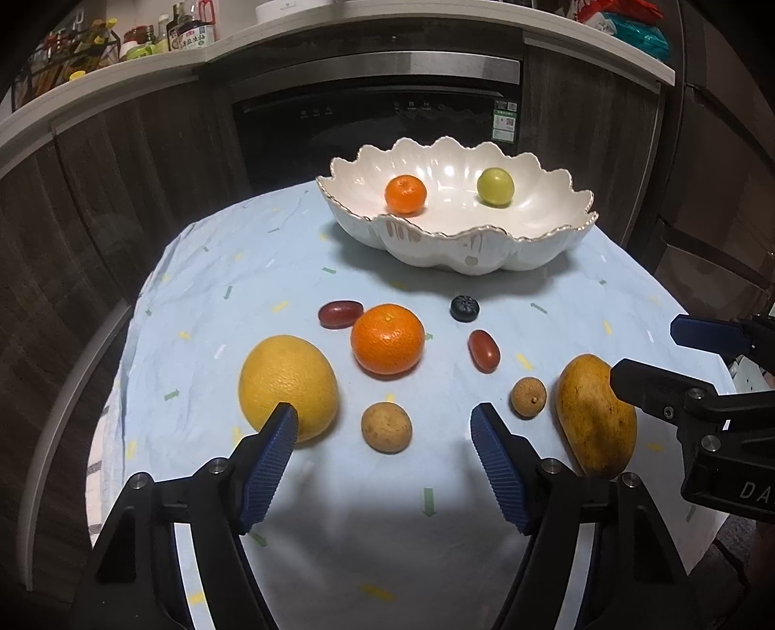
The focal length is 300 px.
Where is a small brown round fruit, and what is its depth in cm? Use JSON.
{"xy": [386, 428], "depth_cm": 14.2}
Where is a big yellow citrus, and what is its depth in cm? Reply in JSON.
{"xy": [288, 383], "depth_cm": 13.1}
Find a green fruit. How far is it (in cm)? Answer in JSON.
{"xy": [495, 187], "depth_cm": 30.6}
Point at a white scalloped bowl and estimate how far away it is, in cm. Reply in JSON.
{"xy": [485, 252], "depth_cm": 18.9}
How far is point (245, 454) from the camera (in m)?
0.079
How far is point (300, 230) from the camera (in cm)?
32.1
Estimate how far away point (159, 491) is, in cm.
5.9
